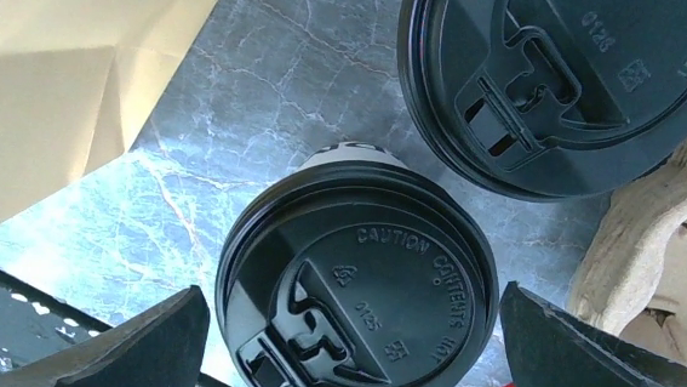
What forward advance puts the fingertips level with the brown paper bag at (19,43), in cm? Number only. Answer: 3.4
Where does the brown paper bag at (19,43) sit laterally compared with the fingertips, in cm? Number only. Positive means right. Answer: -8.0
